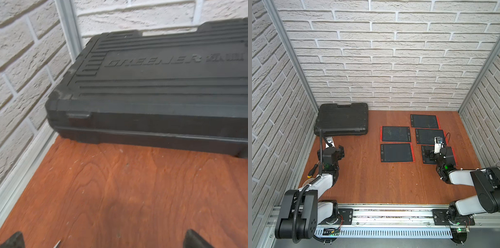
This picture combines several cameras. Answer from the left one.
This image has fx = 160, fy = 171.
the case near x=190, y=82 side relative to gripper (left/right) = right
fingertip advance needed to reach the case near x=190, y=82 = 16.4 cm
